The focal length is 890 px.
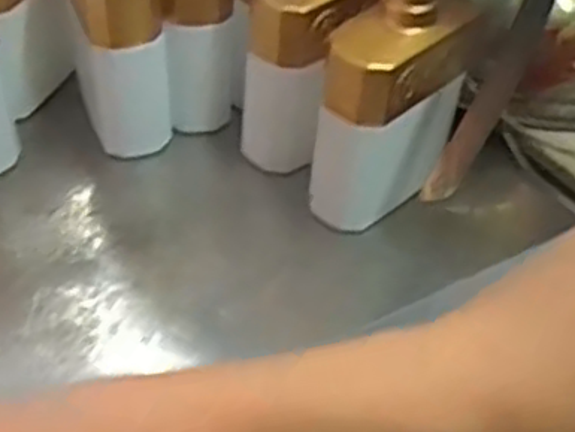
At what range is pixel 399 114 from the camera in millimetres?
578

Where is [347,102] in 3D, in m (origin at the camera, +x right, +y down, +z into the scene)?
(0.037, -0.069, 0.566)

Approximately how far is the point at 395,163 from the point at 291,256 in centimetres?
9.5

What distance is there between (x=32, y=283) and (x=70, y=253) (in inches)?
1.49

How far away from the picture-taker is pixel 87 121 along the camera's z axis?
27.50 inches

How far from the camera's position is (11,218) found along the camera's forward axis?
621 millimetres

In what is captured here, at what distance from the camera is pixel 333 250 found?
0.636 metres

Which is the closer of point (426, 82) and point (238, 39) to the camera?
point (426, 82)

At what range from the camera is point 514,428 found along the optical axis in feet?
0.881

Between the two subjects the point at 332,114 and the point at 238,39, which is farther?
the point at 238,39

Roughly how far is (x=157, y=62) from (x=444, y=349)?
0.411 metres

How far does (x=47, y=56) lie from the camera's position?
690 millimetres

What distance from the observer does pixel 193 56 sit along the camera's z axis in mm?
648

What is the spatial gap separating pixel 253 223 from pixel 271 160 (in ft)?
0.167

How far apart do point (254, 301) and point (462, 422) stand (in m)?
0.326

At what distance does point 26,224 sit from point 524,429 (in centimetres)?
43.7

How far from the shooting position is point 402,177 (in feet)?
2.075

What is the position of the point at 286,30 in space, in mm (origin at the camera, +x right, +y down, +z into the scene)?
(-1, -117, 589)

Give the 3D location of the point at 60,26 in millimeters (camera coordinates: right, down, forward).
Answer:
(-171, -141, 693)

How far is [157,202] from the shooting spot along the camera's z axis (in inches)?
25.62
